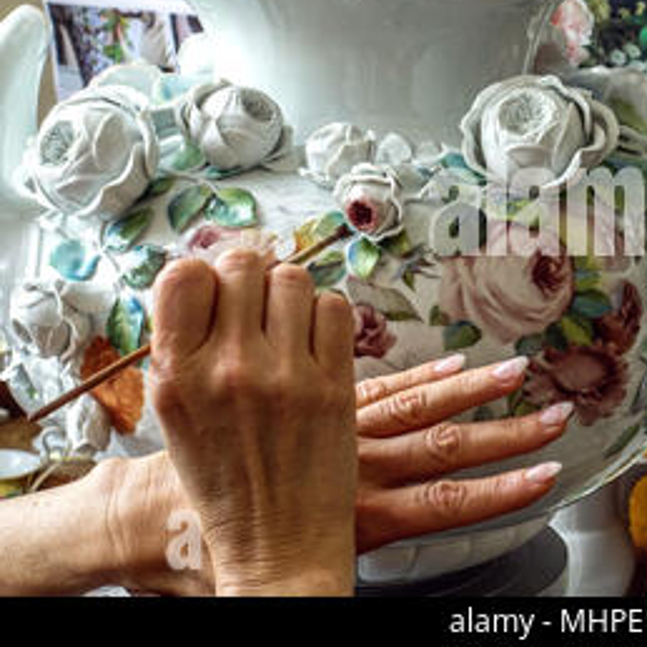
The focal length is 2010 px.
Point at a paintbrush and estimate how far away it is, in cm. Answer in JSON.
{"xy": [149, 347], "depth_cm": 77.1}
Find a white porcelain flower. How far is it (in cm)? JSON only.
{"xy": [537, 134], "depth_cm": 80.5}
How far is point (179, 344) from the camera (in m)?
0.678
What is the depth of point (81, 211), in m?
0.824
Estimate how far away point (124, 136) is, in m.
0.818
